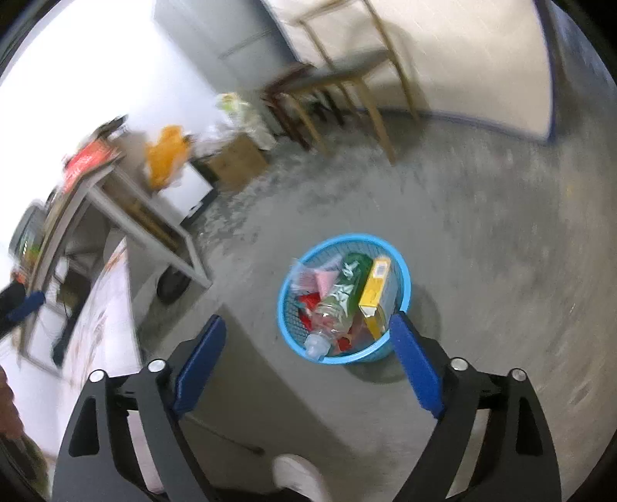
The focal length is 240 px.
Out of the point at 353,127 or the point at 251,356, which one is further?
the point at 353,127

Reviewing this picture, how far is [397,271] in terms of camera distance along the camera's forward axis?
38.4cm

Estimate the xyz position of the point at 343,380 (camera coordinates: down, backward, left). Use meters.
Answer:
(0.299, -0.505, -0.092)

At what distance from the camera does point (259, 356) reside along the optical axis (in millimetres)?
660

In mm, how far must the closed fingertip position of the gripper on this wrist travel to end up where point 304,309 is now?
319

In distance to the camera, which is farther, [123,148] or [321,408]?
[123,148]

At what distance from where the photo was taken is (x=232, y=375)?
665 millimetres

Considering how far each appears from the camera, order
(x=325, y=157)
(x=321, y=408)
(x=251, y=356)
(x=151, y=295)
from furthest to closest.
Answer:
(x=151, y=295) → (x=325, y=157) → (x=251, y=356) → (x=321, y=408)

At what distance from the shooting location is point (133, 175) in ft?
5.027

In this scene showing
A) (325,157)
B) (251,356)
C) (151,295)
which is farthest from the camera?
(151,295)

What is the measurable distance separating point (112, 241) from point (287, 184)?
3.594ft

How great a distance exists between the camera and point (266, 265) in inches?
34.51

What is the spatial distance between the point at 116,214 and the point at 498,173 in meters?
1.330

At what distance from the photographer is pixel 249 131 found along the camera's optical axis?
1.422 metres

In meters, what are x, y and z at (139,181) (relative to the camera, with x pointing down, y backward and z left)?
(-0.618, -1.570, 1.401)

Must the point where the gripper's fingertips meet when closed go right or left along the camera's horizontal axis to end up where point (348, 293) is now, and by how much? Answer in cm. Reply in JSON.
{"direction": "right", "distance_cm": 7.0}

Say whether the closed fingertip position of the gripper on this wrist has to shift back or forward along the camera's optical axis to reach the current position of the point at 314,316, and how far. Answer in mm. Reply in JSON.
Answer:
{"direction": "forward", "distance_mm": 263}

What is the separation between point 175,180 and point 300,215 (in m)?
1.032

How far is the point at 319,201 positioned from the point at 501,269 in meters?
0.701

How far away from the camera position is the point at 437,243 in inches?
22.71

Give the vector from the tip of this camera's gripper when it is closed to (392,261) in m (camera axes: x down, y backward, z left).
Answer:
(-0.026, -0.266, -0.151)

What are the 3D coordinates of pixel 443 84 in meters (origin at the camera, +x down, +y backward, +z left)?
(-0.751, -0.707, -0.607)

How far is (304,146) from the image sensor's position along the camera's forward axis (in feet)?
4.073

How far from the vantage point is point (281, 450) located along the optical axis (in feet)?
1.495

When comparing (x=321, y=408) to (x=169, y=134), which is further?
(x=169, y=134)

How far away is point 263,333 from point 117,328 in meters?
0.496

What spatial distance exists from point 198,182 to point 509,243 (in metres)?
1.672
